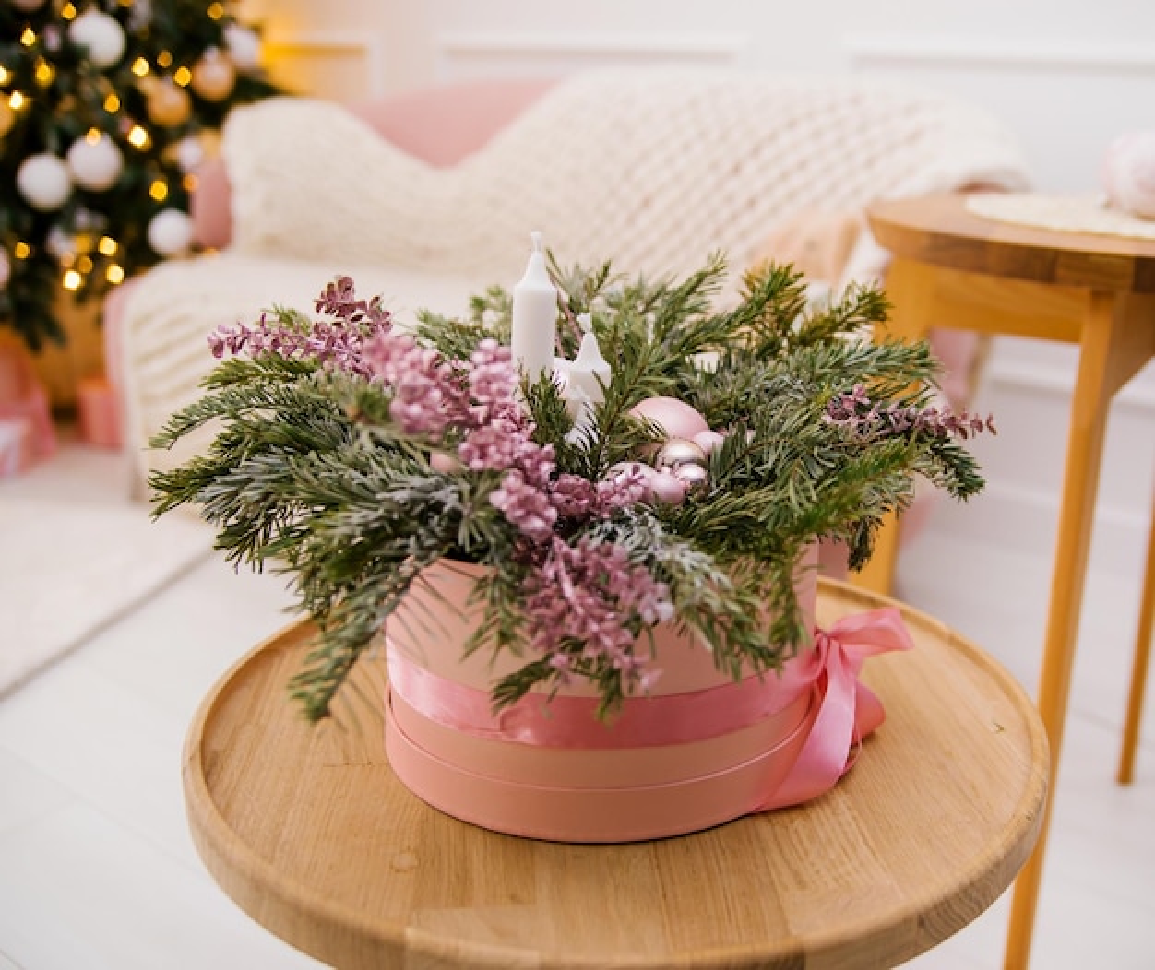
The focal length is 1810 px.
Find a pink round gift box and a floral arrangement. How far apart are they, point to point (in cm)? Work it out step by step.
Pink round gift box: pixel (571, 745), depth ≈ 91.0 cm
Floral arrangement: pixel (565, 461), depth ≈ 94.6 cm
Difference in the image plane ≈ 14.3 cm
Depth difference = 94.6 − 91.0 = 3.6 cm
Straight-line distance = √(difference in the image plane² + depth difference²) = √(14.3² + 3.6²) = 14.7 cm
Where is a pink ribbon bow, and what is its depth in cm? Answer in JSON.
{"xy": [840, 703], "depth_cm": 99.4}
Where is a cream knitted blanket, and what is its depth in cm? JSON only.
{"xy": [545, 179], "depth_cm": 244.4}
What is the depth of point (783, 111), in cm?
221.7
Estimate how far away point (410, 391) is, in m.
0.846
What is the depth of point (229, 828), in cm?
92.4
